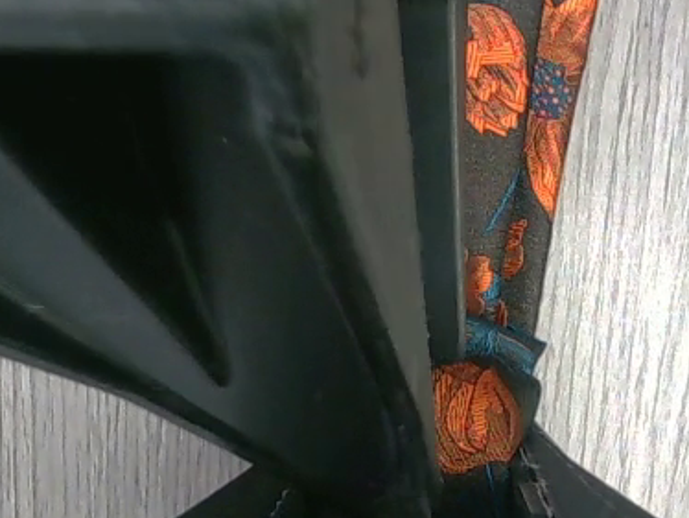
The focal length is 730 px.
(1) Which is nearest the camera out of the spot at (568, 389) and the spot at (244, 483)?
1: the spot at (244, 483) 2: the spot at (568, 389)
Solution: 1: the spot at (244, 483)
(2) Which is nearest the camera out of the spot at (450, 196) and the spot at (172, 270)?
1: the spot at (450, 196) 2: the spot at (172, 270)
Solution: 2: the spot at (172, 270)
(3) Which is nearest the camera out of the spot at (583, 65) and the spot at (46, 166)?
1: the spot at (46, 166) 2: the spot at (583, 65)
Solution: 1: the spot at (46, 166)
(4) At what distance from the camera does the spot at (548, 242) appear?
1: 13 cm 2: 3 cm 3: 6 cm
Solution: 1: 13 cm
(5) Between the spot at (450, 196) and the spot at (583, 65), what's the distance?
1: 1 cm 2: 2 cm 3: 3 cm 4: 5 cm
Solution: 4: 5 cm
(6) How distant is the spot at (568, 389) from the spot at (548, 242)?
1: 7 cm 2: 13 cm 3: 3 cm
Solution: 3: 3 cm
